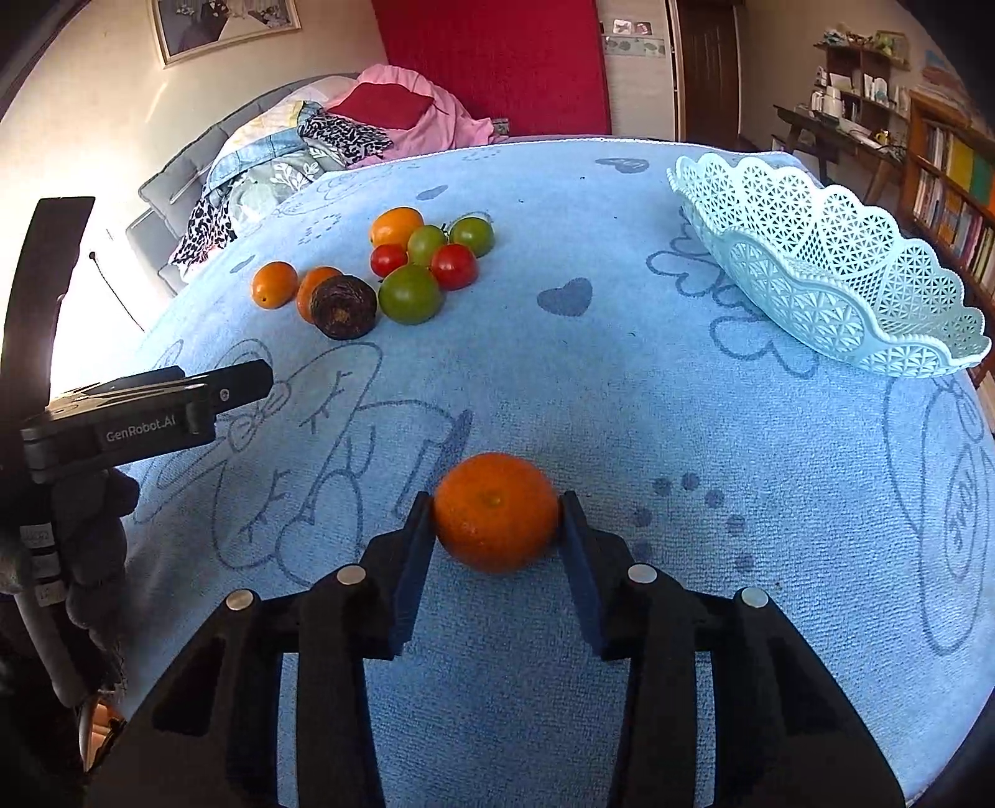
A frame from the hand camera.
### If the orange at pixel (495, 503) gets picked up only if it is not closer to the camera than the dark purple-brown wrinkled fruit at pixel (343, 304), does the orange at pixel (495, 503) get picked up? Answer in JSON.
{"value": "no"}

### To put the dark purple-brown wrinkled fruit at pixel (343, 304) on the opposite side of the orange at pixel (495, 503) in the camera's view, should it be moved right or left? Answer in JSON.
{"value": "right"}

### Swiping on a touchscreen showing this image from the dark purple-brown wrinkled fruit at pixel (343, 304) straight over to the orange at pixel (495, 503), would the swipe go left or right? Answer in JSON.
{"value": "right"}

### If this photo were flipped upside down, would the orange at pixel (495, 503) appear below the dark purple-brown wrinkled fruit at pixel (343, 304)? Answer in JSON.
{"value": "no"}

